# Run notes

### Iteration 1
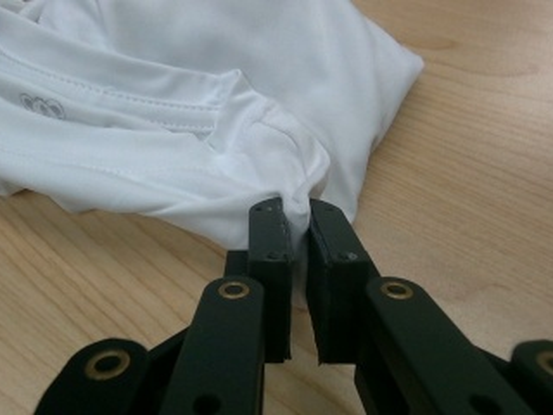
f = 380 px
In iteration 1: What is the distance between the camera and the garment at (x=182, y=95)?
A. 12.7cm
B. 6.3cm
A. 12.7cm


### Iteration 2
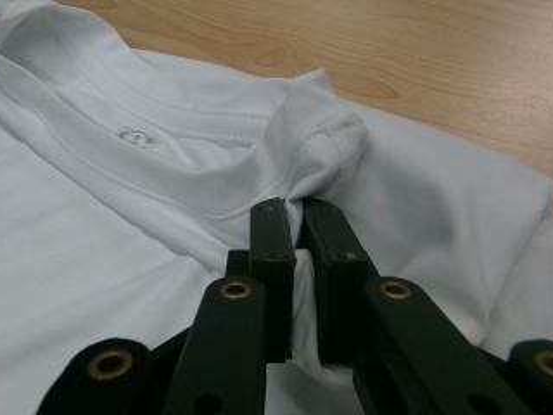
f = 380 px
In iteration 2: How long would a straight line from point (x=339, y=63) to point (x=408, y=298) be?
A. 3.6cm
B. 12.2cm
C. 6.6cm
B. 12.2cm

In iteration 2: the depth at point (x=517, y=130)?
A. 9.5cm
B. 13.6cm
B. 13.6cm

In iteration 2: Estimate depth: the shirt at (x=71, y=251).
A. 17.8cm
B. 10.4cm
B. 10.4cm

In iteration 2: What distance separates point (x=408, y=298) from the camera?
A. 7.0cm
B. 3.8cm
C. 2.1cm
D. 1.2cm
A. 7.0cm

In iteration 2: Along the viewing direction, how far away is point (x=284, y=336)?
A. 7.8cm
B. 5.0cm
A. 7.8cm

